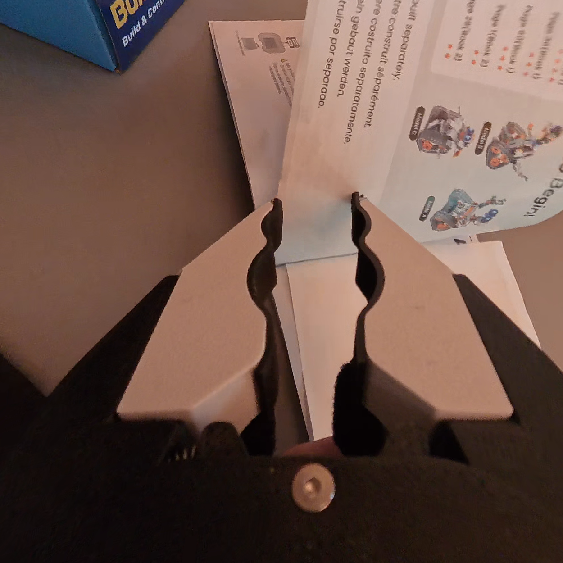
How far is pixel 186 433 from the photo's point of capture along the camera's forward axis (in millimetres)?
67

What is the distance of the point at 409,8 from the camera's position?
11.1 centimetres

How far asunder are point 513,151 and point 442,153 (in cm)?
3.0

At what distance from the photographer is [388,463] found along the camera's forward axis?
5.5cm

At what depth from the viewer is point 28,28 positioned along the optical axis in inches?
7.94

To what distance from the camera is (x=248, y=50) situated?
0.706ft

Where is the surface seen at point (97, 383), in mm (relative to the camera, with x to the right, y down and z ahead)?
(-33, 17, 74)

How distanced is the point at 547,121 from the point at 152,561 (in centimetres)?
17.3

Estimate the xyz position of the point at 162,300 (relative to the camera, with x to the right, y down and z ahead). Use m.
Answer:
(-0.027, 0.003, 0.090)

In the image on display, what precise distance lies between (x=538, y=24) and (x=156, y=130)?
187 mm

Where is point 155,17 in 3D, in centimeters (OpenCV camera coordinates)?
(-7.5, -16.0, 20.7)

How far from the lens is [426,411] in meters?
0.065

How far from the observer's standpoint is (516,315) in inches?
7.66

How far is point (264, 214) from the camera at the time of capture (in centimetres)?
11.8

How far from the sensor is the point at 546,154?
132mm
